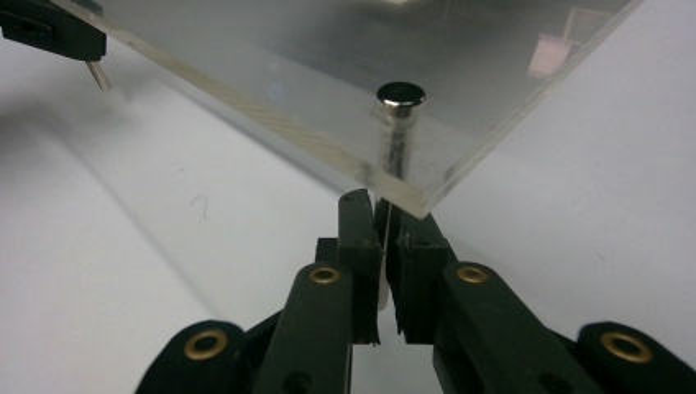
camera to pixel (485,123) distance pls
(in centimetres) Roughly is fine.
Pixel (485,123) sits about 14 centimetres away.
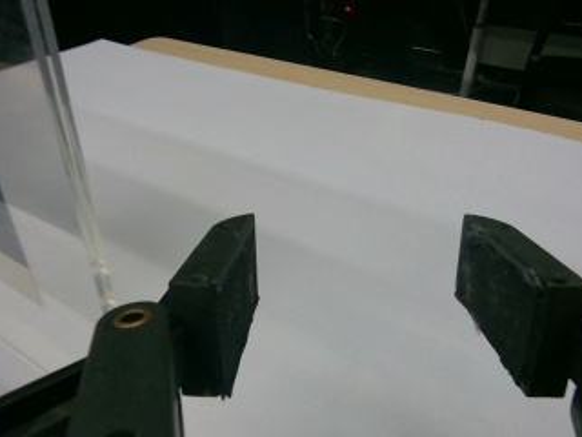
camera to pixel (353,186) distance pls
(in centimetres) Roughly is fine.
Pixel (353,186) sits about 33 centimetres away.
